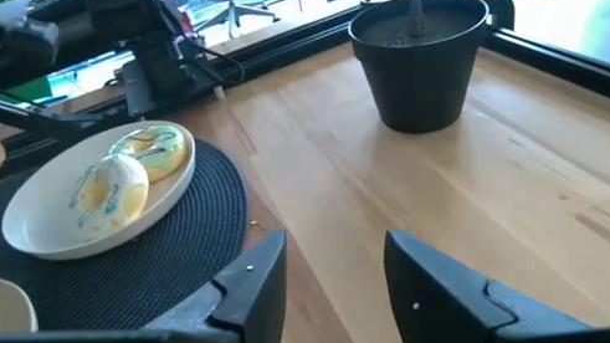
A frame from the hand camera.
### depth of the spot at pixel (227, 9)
326.1 centimetres

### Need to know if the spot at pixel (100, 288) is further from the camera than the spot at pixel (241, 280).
Yes

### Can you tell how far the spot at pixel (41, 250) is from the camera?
36.0 centimetres

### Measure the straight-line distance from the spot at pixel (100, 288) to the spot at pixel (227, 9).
329.1 centimetres

